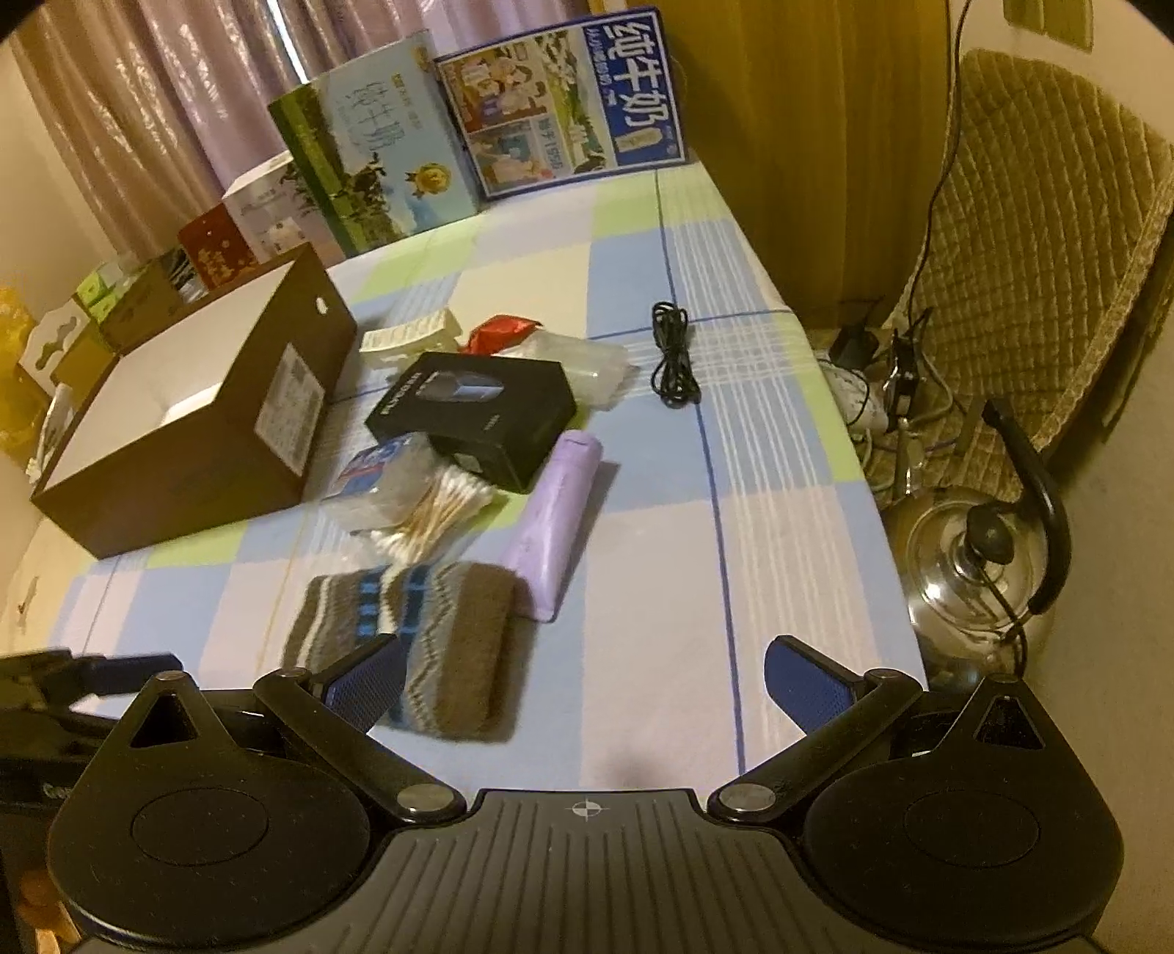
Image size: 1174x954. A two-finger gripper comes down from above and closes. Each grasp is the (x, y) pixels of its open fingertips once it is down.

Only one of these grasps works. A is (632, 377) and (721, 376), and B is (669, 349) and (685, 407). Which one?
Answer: A

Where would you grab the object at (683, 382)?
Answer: [[641, 349], [699, 341]]

